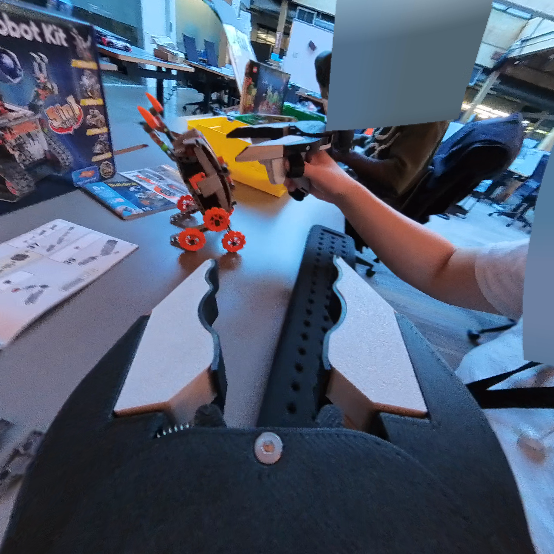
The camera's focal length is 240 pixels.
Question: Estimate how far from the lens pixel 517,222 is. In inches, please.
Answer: Its depth is about 179.2 in.

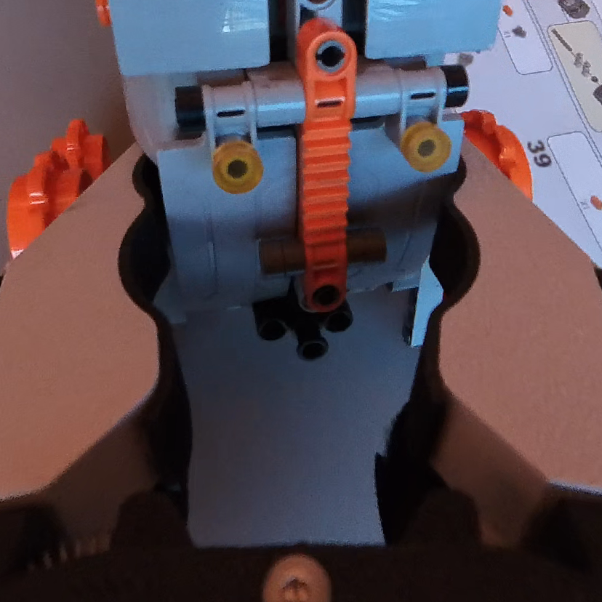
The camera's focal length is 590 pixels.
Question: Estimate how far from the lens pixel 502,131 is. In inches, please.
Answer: Its depth is about 5.9 in.

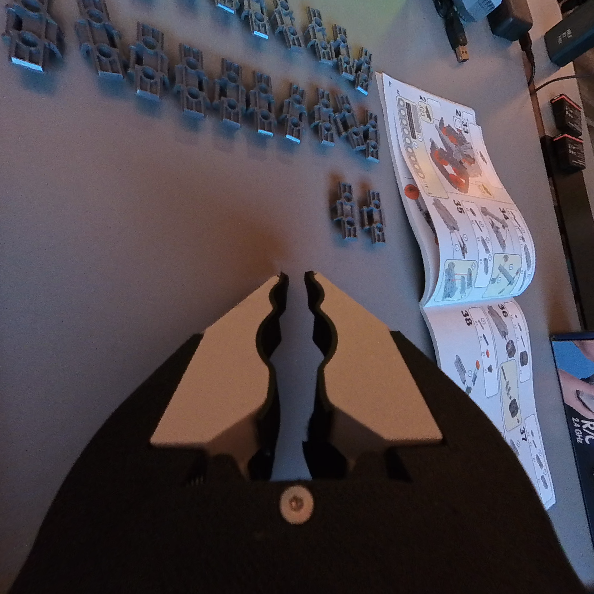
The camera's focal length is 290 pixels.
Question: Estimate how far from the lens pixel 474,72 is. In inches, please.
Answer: Its depth is about 11.8 in.

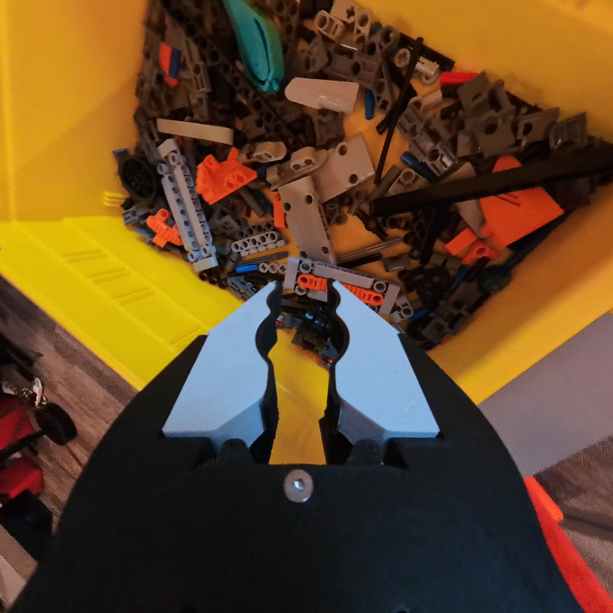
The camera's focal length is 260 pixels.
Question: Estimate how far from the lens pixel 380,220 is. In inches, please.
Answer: Its depth is about 5.9 in.

